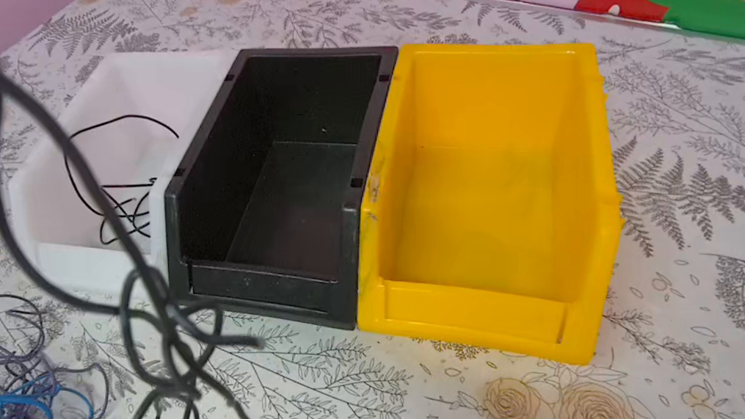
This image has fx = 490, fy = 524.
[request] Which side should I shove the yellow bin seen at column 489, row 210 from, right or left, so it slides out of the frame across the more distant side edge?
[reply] right
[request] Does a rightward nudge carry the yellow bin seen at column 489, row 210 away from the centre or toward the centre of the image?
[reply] away from the centre
